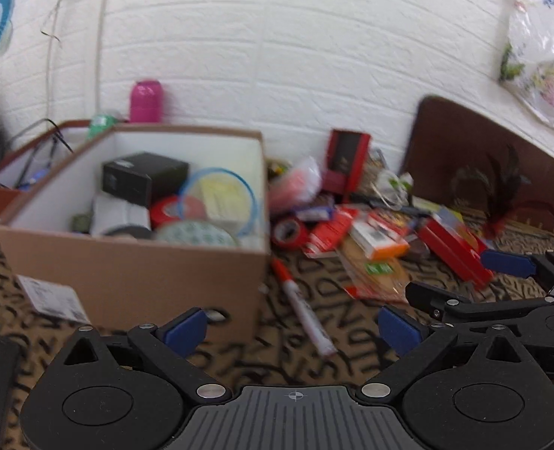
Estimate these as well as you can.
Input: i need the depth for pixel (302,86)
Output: 46.6 centimeters
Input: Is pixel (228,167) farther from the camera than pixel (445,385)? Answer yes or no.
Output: Yes
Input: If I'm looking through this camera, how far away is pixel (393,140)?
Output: 51.7 centimeters
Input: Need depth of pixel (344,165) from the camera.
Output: 48.2 centimeters
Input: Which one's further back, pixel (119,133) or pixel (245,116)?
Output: Pixel (245,116)
